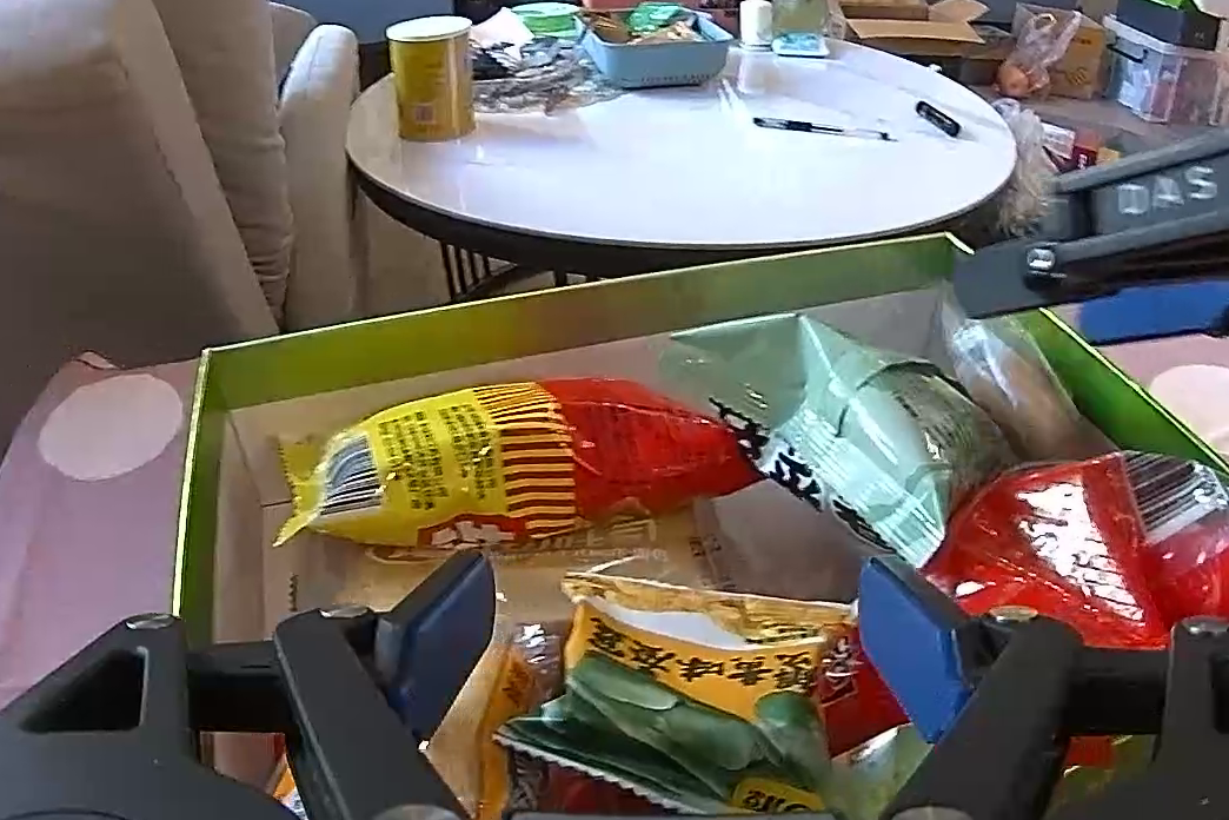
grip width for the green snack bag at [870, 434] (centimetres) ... 4
